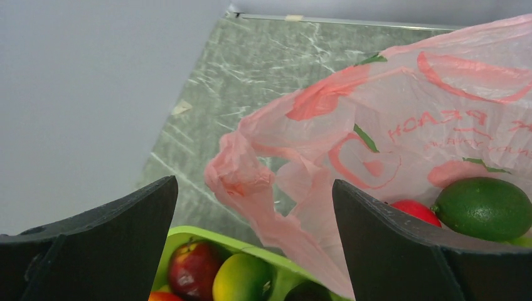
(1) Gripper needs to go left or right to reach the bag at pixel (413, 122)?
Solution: Aligning the TCP with the bag at pixel (413, 122) requires a shift to the right.
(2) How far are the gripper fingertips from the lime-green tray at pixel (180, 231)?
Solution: Measured at the fingertips, my distance to the lime-green tray at pixel (180, 231) is 227 millimetres.
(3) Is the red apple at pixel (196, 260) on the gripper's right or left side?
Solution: The red apple at pixel (196, 260) is positioned to the gripper's left.
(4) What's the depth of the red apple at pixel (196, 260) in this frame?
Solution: The distance between the lens and the red apple at pixel (196, 260) is 326 millimetres.
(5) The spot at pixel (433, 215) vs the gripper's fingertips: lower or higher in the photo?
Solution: In the photo, the spot at pixel (433, 215) appears lower than the gripper's fingertips.
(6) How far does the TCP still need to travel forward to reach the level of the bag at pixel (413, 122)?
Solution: The forward offset of the bag at pixel (413, 122) from the gripper's fingertips along the gripper's pointing direction is 88 millimetres.
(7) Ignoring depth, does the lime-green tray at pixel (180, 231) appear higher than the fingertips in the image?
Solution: No.
